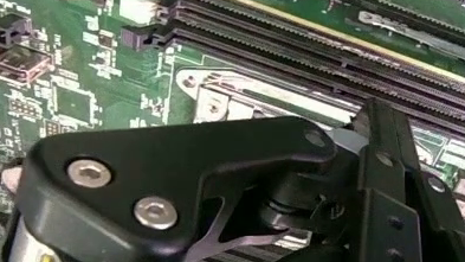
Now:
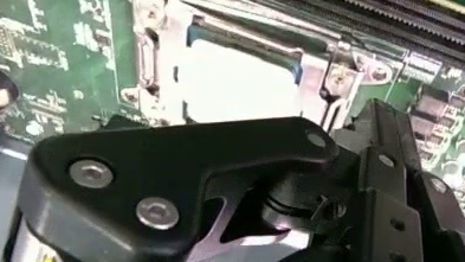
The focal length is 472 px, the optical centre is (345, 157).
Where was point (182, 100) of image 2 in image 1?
hidden
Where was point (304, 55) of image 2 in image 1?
hidden
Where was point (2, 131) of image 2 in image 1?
hidden
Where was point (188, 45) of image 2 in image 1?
hidden
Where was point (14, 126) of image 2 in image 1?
hidden
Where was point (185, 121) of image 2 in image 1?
hidden
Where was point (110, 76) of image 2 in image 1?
hidden
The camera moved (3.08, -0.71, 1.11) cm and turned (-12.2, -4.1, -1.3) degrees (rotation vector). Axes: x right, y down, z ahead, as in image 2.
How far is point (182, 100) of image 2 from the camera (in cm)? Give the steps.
Same point in image 1: hidden, so can't triangulate
Depth ≈ 18.8 cm
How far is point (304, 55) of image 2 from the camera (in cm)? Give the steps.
Same point in image 1: hidden, so can't triangulate
Depth ≈ 16.3 cm
